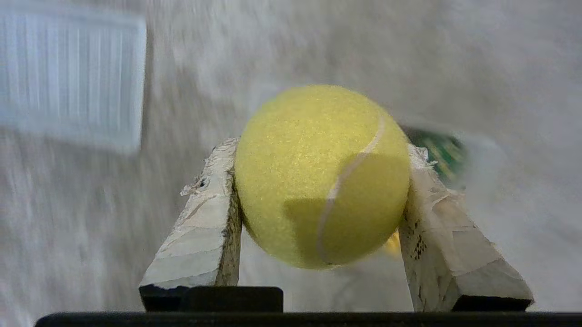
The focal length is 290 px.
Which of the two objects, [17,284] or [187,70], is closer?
[187,70]

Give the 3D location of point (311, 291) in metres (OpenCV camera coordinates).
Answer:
(0.033, 0.195, 0.452)

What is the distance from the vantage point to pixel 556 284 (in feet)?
1.305

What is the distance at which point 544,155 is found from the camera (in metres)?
0.373

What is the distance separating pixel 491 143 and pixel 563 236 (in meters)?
0.162

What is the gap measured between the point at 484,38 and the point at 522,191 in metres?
0.209

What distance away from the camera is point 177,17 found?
420mm

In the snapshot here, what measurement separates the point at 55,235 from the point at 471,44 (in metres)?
0.725

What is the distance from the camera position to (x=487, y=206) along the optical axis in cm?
39.3

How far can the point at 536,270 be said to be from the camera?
15.68 inches

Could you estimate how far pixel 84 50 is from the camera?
1.477 ft

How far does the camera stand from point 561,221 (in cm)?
38.3

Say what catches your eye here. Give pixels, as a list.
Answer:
- tennis ball (322,176)

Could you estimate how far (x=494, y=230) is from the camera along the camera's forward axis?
39.7 centimetres

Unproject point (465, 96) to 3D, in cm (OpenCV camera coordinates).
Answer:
(22.9, -9.1, 37.6)

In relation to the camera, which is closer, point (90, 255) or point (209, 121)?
point (209, 121)

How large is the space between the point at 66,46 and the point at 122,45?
0.098 meters
